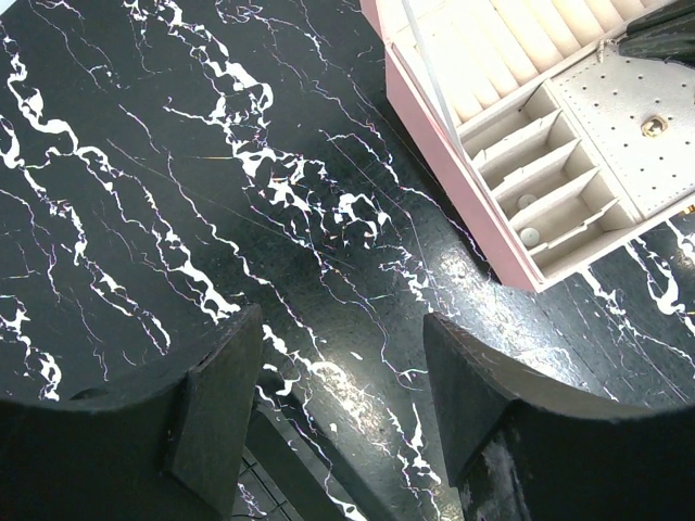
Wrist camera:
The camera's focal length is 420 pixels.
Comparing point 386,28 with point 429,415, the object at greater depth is point 429,415.
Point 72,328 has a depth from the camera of 352 mm.
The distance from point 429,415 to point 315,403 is 89 mm.
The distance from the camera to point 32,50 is 355 mm.
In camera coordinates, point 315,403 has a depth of 333 mm.
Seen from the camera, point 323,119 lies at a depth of 332 mm.
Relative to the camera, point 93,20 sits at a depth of 350 mm.
